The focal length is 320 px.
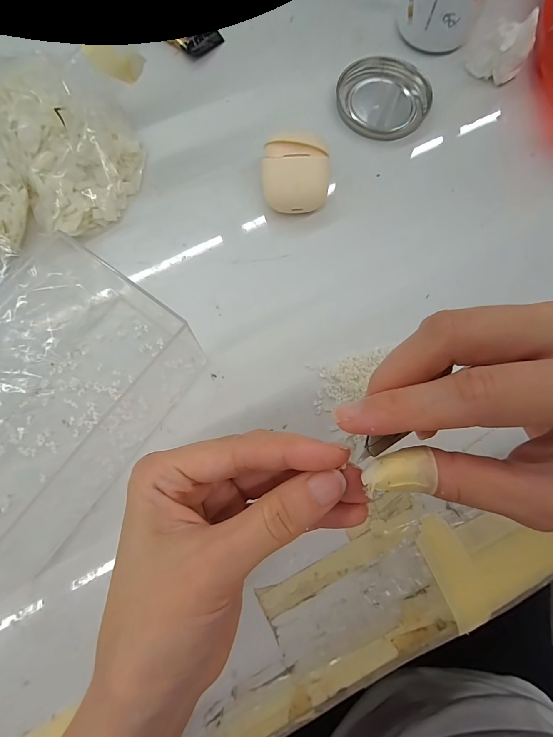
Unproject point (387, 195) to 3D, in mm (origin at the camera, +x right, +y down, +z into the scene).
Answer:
(90, -139, 260)

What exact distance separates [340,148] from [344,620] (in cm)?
33.6

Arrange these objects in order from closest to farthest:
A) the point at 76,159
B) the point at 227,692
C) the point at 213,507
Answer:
the point at 213,507 → the point at 227,692 → the point at 76,159

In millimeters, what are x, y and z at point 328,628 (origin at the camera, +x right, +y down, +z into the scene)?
(31, 155, 193)

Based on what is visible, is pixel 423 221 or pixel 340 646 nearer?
pixel 340 646

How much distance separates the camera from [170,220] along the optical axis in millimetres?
260

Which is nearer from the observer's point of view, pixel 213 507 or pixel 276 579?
pixel 213 507

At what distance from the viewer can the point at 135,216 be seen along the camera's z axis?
253 mm

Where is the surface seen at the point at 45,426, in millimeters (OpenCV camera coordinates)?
(-153, 38, 214)

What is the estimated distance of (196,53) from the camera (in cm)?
28.6

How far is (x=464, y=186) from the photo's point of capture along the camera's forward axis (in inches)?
10.33

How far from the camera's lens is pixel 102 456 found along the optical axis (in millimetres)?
209

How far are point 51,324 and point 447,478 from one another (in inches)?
9.71

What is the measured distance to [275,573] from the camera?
0.656 feet

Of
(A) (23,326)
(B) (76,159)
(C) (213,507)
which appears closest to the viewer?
(C) (213,507)

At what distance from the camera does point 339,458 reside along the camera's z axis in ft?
0.368

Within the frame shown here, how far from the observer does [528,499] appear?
0.098 meters

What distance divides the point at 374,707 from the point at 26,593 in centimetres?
33.7

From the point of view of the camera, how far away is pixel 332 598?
19.7cm

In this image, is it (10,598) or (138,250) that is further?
(138,250)

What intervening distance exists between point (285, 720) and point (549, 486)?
0.655ft

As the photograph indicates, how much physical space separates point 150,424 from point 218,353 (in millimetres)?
66

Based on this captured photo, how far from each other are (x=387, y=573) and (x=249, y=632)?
90 millimetres
